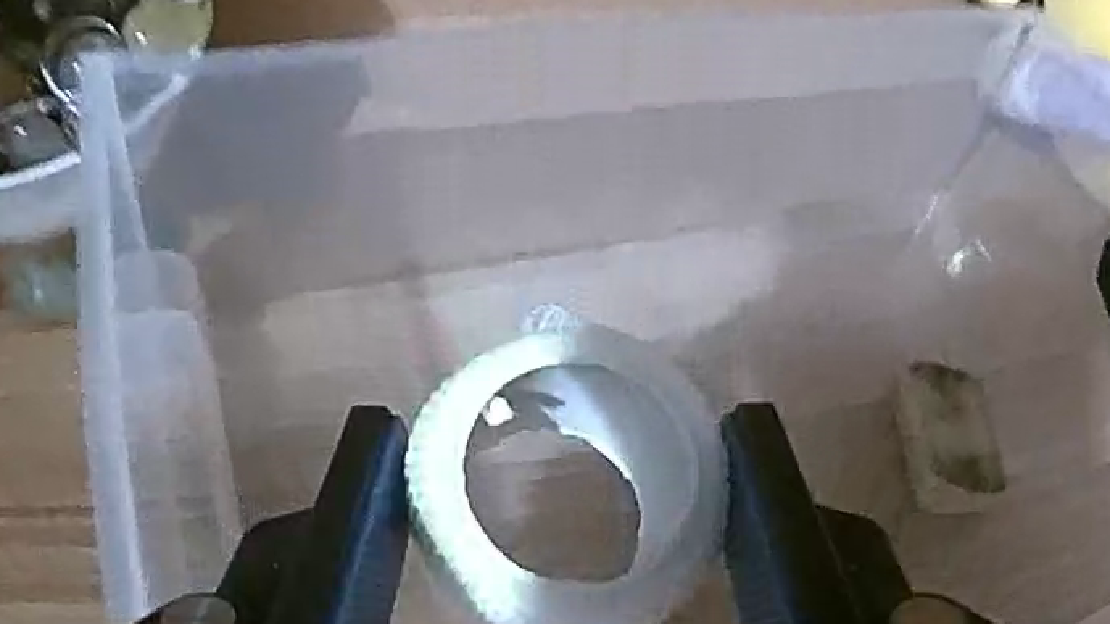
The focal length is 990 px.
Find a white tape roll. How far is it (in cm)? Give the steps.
Pixel: (608, 391)
Edges: (480, 357), (671, 617)
Size in pixels = sqrt((671 - 480)**2 + (617 - 357)**2) = 323 px
Actual size ~ 3.8 cm
Distance from the camera = focal length * actual size / size in pixels = 990 * 3.8 / 323 = 11.6 cm
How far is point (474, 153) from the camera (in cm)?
23.0
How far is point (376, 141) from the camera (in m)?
0.216
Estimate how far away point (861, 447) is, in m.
0.240
